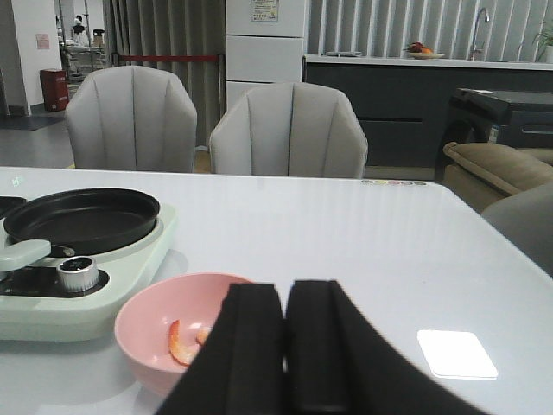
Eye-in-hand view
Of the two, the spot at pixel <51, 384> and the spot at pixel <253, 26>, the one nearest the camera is the spot at pixel <51, 384>.
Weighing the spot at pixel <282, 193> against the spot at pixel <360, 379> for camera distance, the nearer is the spot at pixel <360, 379>.
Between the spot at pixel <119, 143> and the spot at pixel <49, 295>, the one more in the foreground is the spot at pixel <49, 295>.
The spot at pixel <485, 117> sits 1851 millimetres from the camera.
